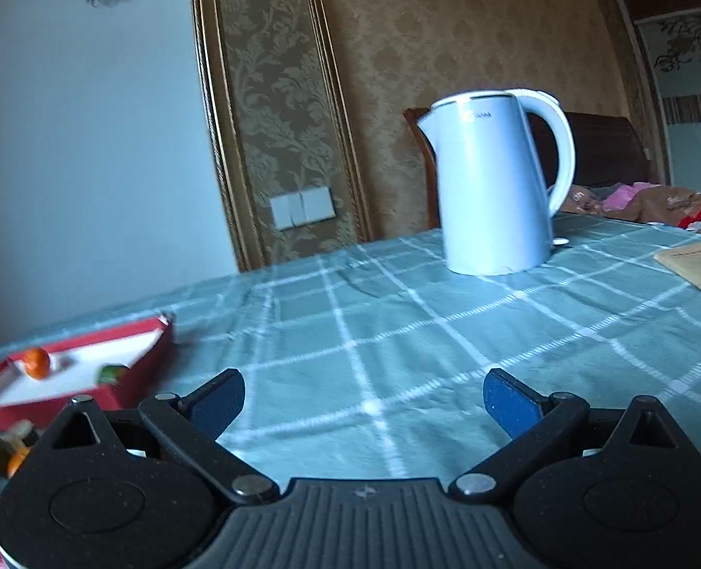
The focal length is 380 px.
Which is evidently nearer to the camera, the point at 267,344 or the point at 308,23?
the point at 267,344

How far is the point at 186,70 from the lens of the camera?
913 mm

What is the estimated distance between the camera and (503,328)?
0.30 m

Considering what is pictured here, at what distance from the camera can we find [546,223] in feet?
1.47

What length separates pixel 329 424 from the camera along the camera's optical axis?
0.23 m

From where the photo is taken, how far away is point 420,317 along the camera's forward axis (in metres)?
0.37

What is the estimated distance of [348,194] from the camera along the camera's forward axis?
110.6cm

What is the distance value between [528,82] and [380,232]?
1.07m

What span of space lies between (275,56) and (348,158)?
385mm

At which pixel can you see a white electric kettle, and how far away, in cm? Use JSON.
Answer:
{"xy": [496, 181], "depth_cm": 42.6}

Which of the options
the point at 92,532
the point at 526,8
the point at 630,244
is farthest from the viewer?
the point at 526,8

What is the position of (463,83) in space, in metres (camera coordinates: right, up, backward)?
(0.432, 0.781, -1.286)

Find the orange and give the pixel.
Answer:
[35, 361]

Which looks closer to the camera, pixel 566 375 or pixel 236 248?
pixel 566 375

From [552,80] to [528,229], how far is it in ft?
5.36

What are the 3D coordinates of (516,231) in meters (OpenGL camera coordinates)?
(0.203, 0.065, -0.433)

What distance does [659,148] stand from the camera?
2.13 meters

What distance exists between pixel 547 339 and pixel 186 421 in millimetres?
266

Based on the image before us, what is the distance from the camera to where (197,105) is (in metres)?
0.95

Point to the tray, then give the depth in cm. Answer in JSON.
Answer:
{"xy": [149, 355], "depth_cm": 34.0}
